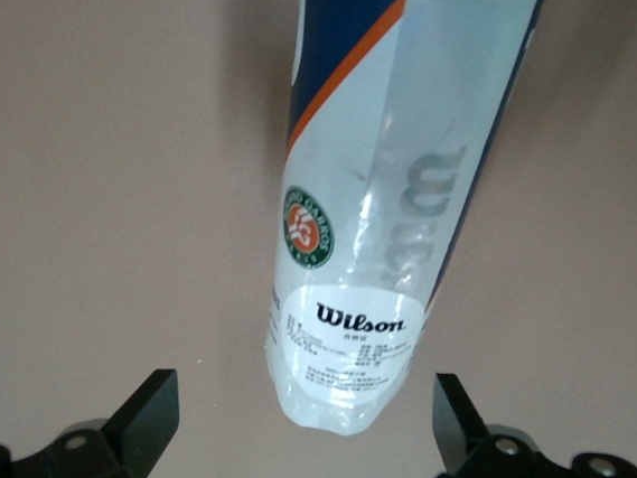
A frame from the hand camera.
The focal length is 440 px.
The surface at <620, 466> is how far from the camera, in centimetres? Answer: It's 9.4 centimetres away.
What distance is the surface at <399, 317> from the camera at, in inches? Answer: Looks like 6.6 inches.
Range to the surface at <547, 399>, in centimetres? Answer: 27.9 centimetres or so.
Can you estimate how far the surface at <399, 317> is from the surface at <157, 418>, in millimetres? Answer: 90 millimetres
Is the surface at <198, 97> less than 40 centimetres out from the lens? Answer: yes
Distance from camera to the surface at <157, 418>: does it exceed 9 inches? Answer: no
